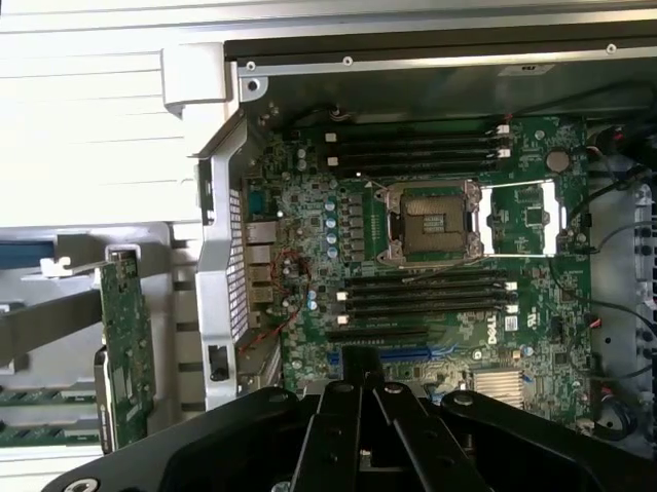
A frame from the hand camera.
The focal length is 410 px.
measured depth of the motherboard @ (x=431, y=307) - 361 mm
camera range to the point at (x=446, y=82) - 272 mm
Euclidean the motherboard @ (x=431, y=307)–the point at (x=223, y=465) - 296 mm
